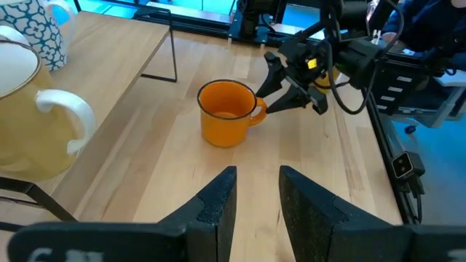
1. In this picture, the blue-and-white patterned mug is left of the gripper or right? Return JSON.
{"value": "left"}
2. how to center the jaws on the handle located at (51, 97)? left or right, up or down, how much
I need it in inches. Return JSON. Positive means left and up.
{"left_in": 6.4, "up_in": 0.7}
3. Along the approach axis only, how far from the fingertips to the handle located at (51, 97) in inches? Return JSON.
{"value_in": 3.7}
